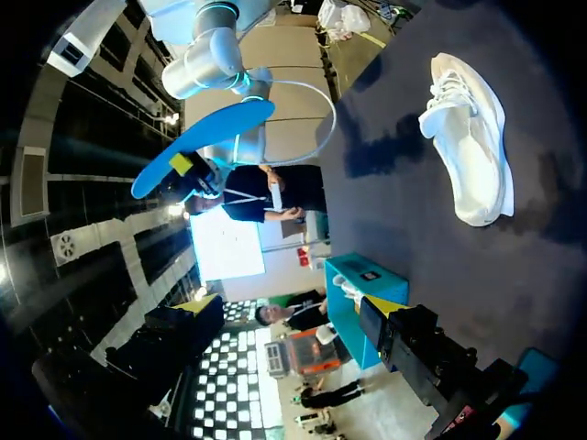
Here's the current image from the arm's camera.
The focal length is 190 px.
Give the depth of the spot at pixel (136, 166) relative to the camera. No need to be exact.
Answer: It's about 11 feet away.
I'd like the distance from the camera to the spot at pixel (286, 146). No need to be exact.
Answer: About 7 feet from the camera.
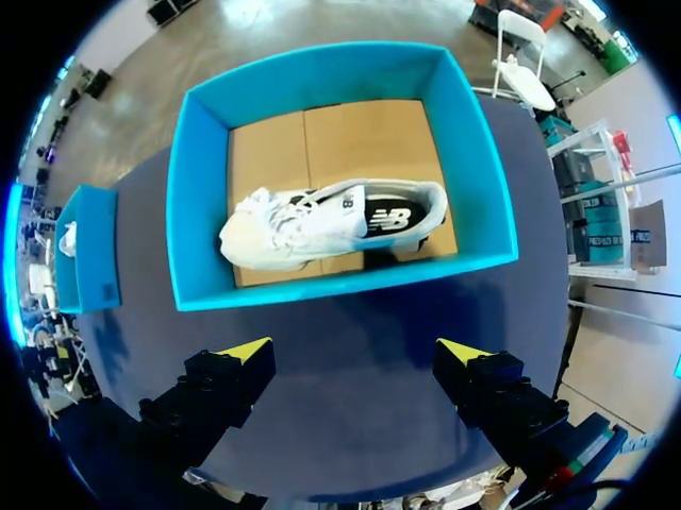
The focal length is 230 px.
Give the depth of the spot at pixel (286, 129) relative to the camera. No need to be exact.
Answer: It's about 1 foot away.
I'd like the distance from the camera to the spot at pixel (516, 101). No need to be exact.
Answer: About 1 foot from the camera.
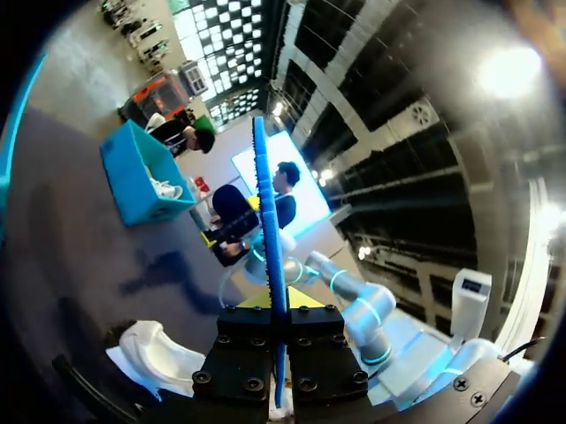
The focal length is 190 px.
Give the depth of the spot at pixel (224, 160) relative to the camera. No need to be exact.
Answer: It's about 7 feet away.
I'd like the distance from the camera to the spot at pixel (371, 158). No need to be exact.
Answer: About 15 feet from the camera.
